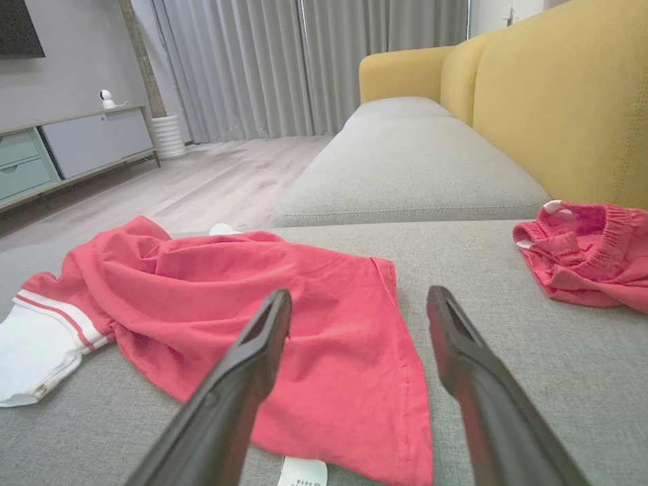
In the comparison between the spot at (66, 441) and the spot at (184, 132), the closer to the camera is the spot at (66, 441).
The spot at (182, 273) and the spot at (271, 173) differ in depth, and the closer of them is the spot at (182, 273).
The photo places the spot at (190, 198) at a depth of 2.053 m.
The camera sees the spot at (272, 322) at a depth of 0.093 m.
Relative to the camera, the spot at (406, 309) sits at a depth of 0.264 m.
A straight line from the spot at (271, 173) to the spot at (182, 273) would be 2.196 m long.
